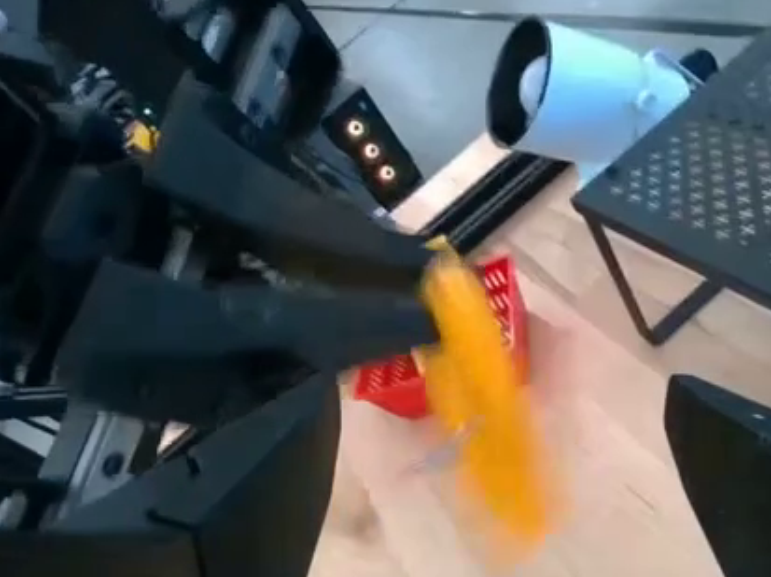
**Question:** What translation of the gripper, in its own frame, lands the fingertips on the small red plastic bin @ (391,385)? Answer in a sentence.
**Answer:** The TCP reaches the small red plastic bin @ (391,385) after a tool-frame translation of 6.3 centimeters left, 19.3 centimeters down and 36.1 centimeters forward.

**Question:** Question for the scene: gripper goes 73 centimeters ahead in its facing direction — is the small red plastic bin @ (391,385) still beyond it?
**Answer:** No

